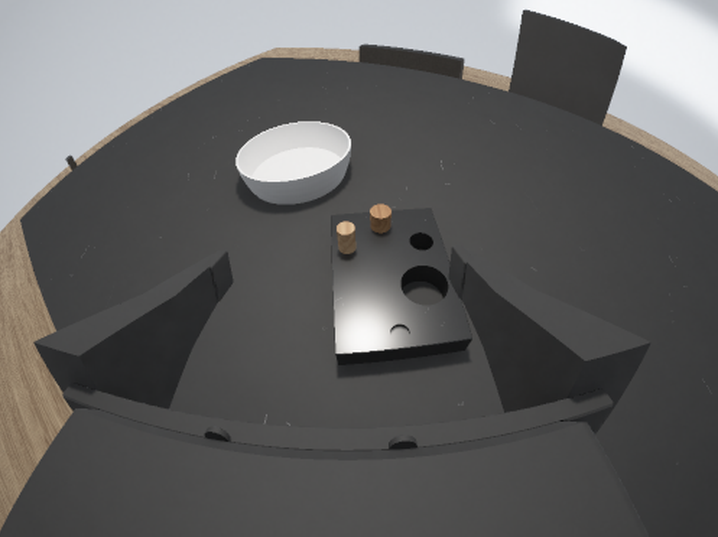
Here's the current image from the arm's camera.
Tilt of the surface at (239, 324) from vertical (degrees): 90
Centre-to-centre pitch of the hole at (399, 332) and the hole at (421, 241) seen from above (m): 0.096
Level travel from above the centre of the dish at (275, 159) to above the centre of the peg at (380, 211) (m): 0.167
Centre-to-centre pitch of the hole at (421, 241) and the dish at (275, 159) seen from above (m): 0.208
